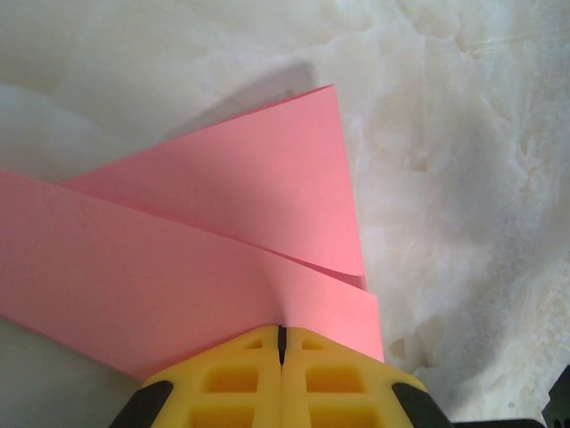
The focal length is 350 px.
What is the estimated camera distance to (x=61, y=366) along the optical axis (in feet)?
0.211

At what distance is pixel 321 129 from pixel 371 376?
0.055 m

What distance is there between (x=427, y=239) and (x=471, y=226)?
3.4 cm

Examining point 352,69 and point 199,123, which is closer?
point 199,123

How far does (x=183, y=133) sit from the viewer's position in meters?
0.069

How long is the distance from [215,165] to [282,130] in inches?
0.69

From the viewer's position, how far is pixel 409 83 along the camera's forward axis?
0.352 feet

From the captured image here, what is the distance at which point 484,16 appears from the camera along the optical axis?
12.5 centimetres

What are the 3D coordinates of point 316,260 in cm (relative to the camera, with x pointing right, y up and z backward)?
(1.0, -1.1, -9.0)

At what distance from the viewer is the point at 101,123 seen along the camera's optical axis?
0.198ft

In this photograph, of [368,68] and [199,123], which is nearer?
[199,123]

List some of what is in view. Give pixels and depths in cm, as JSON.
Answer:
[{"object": "folded salmon-pink paper", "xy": [223, 223], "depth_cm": 7.1}]

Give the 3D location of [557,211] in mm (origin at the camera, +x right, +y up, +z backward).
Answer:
(175, 3, -217)

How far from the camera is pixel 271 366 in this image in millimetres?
69

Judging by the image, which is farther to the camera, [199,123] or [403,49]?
[403,49]

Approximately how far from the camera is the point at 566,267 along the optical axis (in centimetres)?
25.6

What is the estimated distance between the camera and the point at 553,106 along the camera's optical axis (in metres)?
0.179
